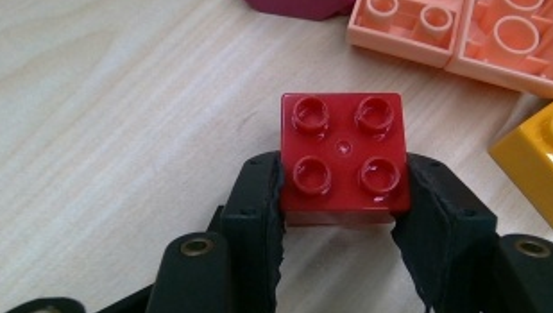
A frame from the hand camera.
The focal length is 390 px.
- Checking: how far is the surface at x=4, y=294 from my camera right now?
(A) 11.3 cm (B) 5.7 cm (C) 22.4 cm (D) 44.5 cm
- A
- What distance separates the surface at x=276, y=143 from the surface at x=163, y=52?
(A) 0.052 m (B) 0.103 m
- A
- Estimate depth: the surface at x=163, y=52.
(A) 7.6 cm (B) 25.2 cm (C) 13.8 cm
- C
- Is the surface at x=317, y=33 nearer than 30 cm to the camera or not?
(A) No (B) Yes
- B
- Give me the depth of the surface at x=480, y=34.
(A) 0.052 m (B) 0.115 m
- B
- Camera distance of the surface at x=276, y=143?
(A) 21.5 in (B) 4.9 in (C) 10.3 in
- B
